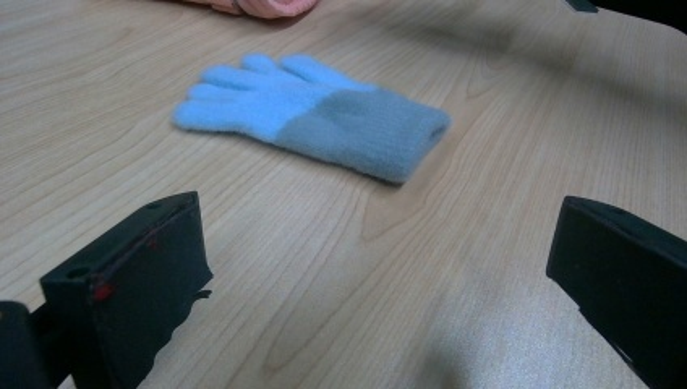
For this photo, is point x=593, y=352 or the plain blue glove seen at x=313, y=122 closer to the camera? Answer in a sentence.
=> Checking point x=593, y=352 against the plain blue glove seen at x=313, y=122, the one with less depth is point x=593, y=352.
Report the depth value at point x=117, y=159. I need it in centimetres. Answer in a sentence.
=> Along the camera's viewing axis, point x=117, y=159 is 16.1 centimetres out.
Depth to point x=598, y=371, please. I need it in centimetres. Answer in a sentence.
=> Measured from the camera, point x=598, y=371 is 11.5 centimetres away.
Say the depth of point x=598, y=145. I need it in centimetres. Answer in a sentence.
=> The distance between the camera and point x=598, y=145 comes out to 19.7 centimetres.
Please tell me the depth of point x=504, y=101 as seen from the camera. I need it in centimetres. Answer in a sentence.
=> Looking through the camera, point x=504, y=101 is about 22.0 centimetres away.
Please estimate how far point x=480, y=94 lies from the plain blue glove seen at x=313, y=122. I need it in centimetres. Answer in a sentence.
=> The real-world distance between point x=480, y=94 and the plain blue glove seen at x=313, y=122 is approximately 11.8 centimetres.
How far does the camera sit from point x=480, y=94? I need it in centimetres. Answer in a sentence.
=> The range from the camera to point x=480, y=94 is 22.2 centimetres.
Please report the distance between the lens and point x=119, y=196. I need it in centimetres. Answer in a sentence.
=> The distance from the camera to point x=119, y=196 is 14.8 centimetres.
